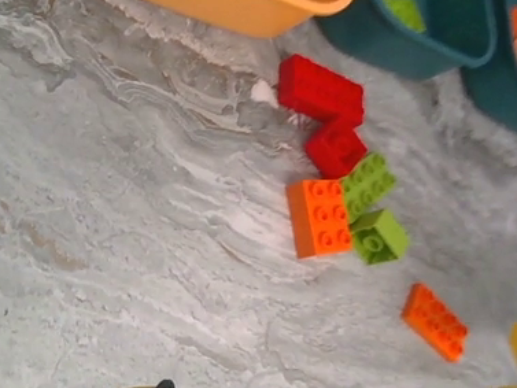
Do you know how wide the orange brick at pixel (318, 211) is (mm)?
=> 35 millimetres
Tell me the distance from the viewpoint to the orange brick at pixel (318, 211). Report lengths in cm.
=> 33.6 centimetres
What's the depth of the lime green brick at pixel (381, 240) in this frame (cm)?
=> 36.2 centimetres
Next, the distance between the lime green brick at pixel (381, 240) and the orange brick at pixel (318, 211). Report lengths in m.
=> 0.053 metres
